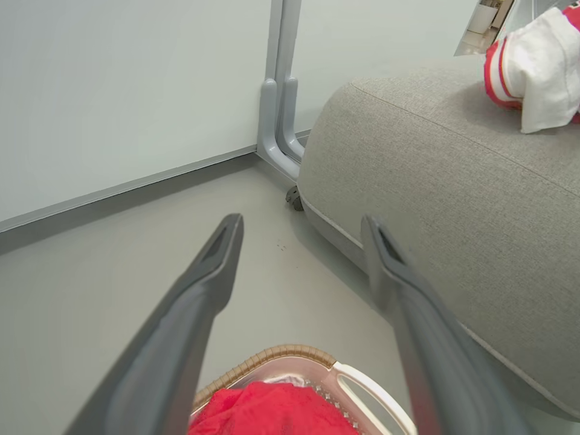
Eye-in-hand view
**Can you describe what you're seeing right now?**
Between my two gripper fingers I see a grey floor, with a container holding red cloth below, a grey upholstered seat with white and red cloth on it to the right, and white panels behind.

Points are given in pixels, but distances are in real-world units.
**Could you work out the distance between the spot at (x=103, y=58) and the spot at (x=35, y=335)?**
16.0 inches.

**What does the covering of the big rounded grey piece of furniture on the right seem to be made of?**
Woven fabric

**Distance of the floor at (x=87, y=290) relative to the seat at (x=510, y=241)?**
23.2 inches.

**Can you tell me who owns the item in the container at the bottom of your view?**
No, I can't tell from the photo.

**What's the straight distance from the red garment at (x=275, y=411) over to the spot at (x=547, y=73)?**
16.1 inches.

